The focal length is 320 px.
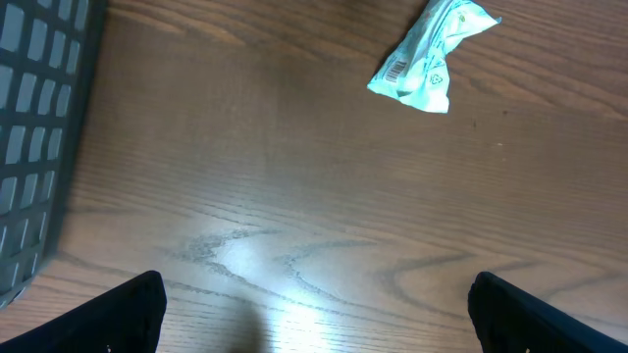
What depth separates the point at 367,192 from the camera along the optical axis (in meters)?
0.34

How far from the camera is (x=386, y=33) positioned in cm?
32.9

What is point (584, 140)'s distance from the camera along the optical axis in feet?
1.19

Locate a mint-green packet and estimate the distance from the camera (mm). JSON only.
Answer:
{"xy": [432, 59], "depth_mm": 288}

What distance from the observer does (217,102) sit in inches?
12.51

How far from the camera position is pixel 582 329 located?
0.199ft

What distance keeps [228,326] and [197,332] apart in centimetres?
3.2

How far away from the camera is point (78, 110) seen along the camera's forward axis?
28.8 cm

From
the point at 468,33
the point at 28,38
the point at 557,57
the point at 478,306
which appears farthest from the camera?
the point at 557,57

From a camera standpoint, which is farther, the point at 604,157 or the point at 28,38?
the point at 604,157

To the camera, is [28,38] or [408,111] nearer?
[28,38]

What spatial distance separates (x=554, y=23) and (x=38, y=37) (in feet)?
1.56

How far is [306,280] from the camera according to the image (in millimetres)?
344

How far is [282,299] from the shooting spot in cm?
34.3

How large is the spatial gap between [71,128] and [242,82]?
0.16m

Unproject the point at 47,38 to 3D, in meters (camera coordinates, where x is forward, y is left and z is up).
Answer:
(0.217, 0.185, 0.095)

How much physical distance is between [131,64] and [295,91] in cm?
16.0

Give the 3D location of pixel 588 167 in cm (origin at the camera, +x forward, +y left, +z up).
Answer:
(36.7, -31.6, 1.2)
